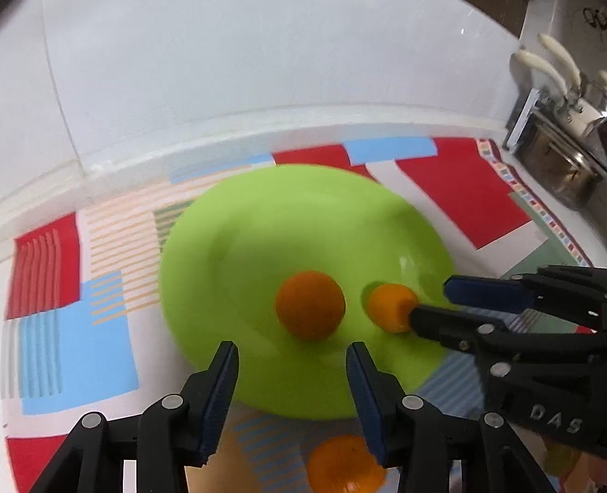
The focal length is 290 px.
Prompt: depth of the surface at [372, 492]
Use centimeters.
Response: Roughly 9.5 centimeters from the viewpoint.

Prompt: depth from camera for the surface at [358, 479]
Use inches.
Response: Its depth is about 3.7 inches.

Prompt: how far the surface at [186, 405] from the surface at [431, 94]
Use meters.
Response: Roughly 0.432 meters.

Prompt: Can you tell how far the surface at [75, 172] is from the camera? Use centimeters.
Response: That's 20.0 centimeters.

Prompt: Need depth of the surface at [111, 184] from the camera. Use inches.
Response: That's 8.7 inches.

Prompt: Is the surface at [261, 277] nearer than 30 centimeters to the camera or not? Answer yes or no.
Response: Yes

